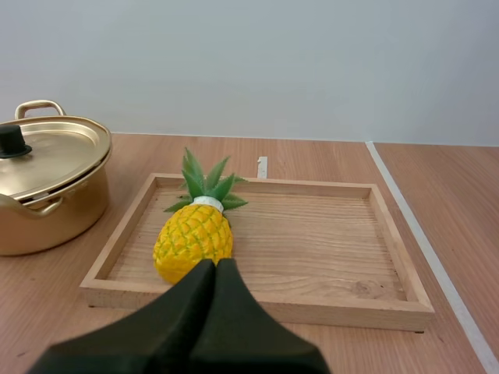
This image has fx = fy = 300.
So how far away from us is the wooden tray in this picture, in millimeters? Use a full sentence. The wooden tray has a depth from the camera of 277 mm.
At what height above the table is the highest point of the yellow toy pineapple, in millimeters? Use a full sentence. The top of the yellow toy pineapple is 66 mm above the table.
